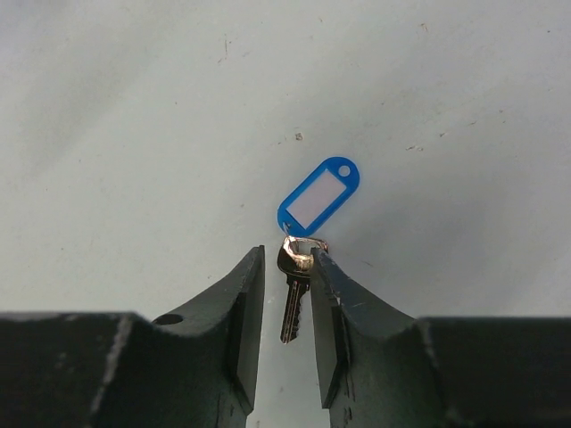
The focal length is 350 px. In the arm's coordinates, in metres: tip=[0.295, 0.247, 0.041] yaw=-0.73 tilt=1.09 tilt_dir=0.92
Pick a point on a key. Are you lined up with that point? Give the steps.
Key: pixel (294, 256)
Going straight down, the gripper lands at: (295, 259)
Gap right in the picture: about 0.000 m
Gap up in the picture: about 0.001 m
Picture right, in the arm's axes = (cos(yaw), sin(yaw)) = (cos(-0.73), sin(-0.73)) = (0.745, -0.667)
Picture up, in the arm's axes = (-sin(yaw), cos(yaw)) = (0.667, 0.745)
Move = gap right * picture right + gap up * picture up = 0.000 * (0.745, -0.667) + 0.001 * (0.667, 0.745) = (0.001, 0.001) m
Target = tip + move = (0.295, 0.247) + (0.001, 0.001) = (0.296, 0.248) m
Distance to move = sqrt(0.001^2 + 0.001^2) = 0.001 m
Lined up (within 0.02 m)? 0.001 < 0.02, so yes
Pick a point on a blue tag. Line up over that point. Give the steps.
Blue tag: pixel (302, 213)
Going straight down, the gripper lands at: (295, 259)
Gap right in the picture: about 0.003 m
Gap up in the picture: about 0.023 m
Picture right, in the arm's axes = (cos(yaw), sin(yaw)) = (cos(-0.73), sin(-0.73)) = (0.745, -0.667)
Picture up, in the arm's axes = (-sin(yaw), cos(yaw)) = (0.667, 0.745)
Move = gap right * picture right + gap up * picture up = 0.003 * (0.745, -0.667) + 0.023 * (0.667, 0.745) = (0.018, 0.015) m
Target = tip + move = (0.295, 0.247) + (0.018, 0.015) = (0.313, 0.262) m
Distance to move = sqrt(0.018^2 + 0.015^2) = 0.023 m
Lined up already (within 0.02 m)? 0.023 >= 0.02, so no
